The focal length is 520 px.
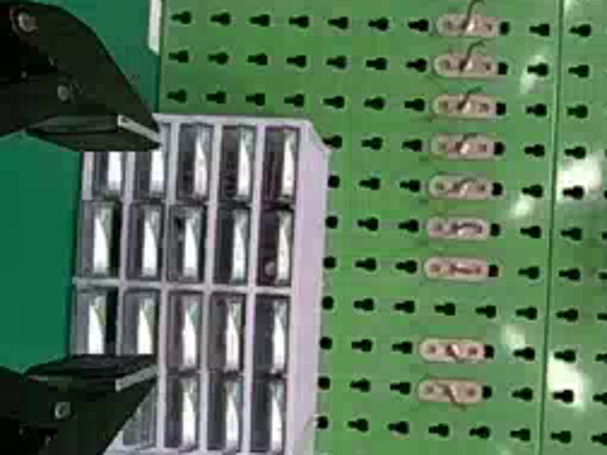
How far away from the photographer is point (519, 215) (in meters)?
0.702

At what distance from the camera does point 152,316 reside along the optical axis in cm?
58.6

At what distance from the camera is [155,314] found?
1.931 feet

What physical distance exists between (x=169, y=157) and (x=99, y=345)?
215mm

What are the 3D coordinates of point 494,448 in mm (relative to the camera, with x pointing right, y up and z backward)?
(268, -312, -686)

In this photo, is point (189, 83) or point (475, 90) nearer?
point (475, 90)

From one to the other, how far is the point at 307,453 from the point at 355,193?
0.360 m

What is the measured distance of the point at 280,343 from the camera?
562 mm

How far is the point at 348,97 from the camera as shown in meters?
0.760

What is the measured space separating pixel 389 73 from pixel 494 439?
0.544 m

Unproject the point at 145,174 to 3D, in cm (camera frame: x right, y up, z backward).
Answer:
(-17.1, 5.8, -60.7)

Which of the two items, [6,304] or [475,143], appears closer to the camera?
[6,304]

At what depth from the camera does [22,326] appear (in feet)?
1.736

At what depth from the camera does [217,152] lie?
1.942ft

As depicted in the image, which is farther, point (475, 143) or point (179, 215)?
point (475, 143)

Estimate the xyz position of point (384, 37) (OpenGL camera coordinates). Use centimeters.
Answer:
(11.9, 27.6, -75.6)

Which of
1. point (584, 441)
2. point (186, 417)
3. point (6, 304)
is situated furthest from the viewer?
point (584, 441)

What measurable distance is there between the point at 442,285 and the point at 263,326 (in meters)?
0.273

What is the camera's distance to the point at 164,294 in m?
0.594

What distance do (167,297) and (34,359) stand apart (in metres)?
0.136

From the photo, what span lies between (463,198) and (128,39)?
496 mm

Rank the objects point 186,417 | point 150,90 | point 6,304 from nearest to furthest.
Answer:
point 6,304 < point 186,417 < point 150,90

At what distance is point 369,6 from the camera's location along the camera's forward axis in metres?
0.763
